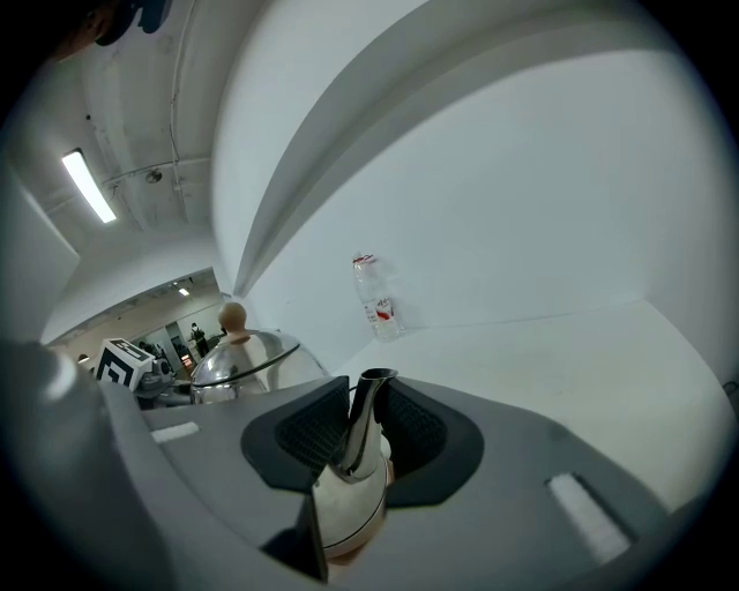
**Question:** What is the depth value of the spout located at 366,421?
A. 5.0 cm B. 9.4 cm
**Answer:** B

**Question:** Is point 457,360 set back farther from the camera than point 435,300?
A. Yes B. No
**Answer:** B

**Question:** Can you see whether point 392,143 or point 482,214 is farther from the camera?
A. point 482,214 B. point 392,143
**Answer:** B

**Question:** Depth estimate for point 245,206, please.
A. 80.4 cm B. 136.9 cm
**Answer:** A

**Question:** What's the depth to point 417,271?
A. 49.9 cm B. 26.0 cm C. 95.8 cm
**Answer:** A

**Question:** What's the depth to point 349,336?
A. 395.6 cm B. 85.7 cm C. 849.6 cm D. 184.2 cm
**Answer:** B

